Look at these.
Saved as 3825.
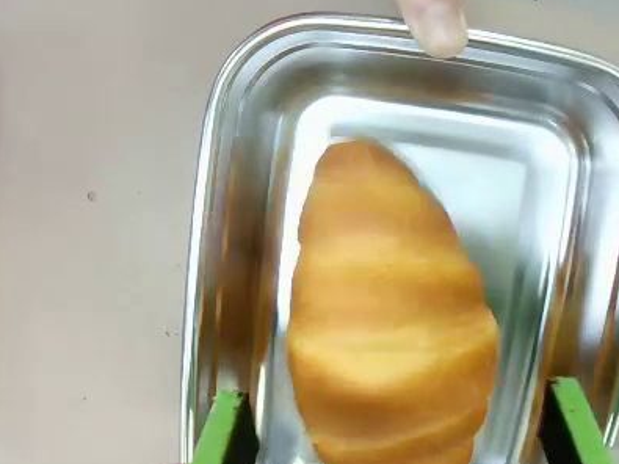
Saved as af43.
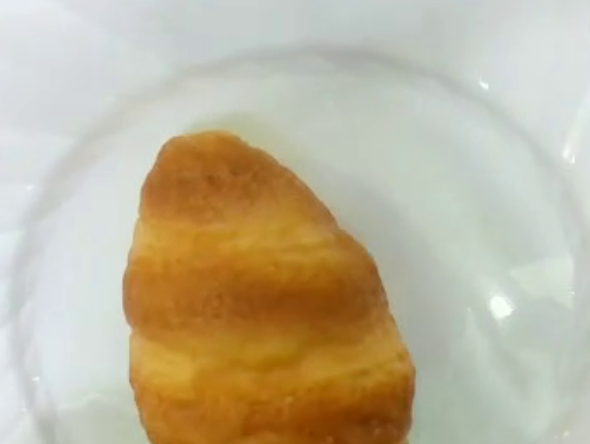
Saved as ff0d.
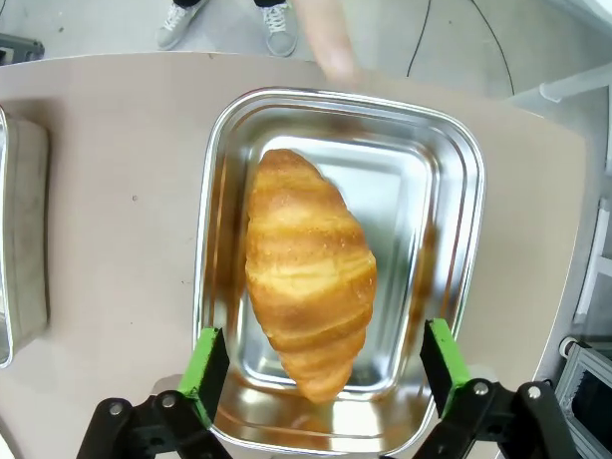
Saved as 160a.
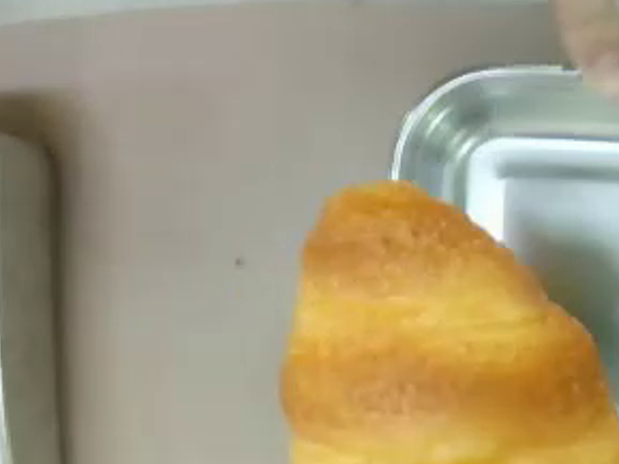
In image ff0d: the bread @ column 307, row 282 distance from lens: 153 millimetres
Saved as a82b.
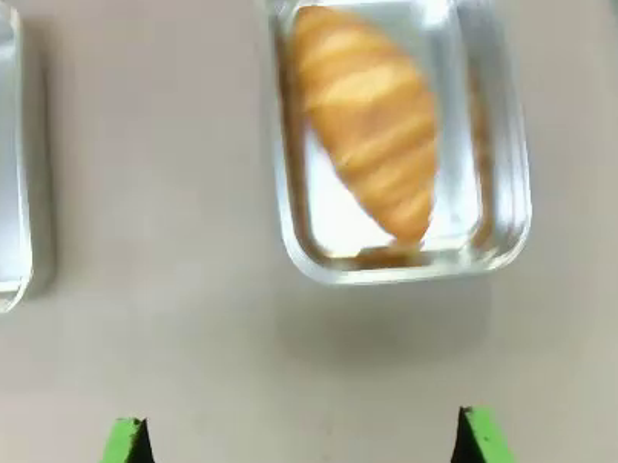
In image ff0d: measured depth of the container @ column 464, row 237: 159 millimetres
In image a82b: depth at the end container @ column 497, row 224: 305 millimetres
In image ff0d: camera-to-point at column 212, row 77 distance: 202 millimetres
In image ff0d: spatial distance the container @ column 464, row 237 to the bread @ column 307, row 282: 77 millimetres
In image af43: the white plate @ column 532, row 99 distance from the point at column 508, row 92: 5 millimetres
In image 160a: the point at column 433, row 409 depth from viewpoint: 94 millimetres
